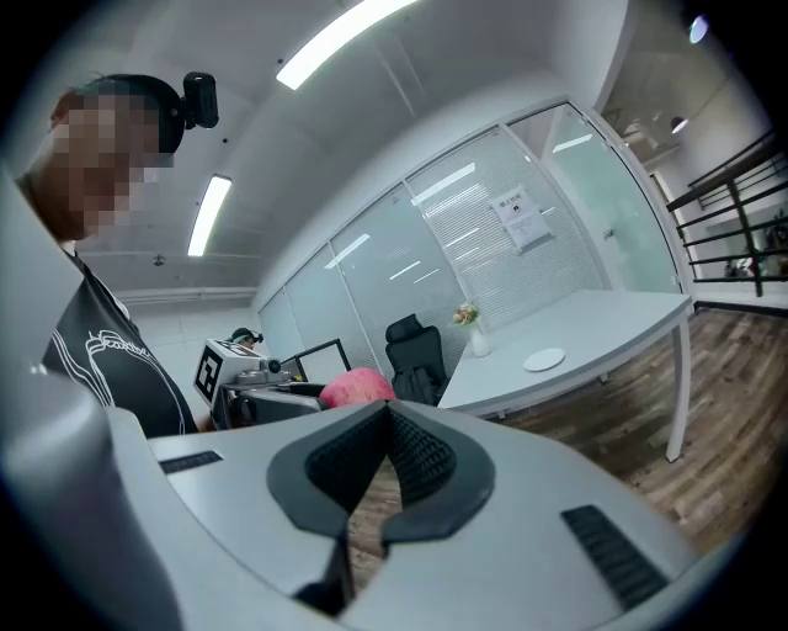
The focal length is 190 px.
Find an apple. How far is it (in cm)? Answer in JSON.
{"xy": [358, 388], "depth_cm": 15.3}
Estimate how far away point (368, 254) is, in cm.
190.9
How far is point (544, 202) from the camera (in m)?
1.124
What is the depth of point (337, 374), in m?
1.537
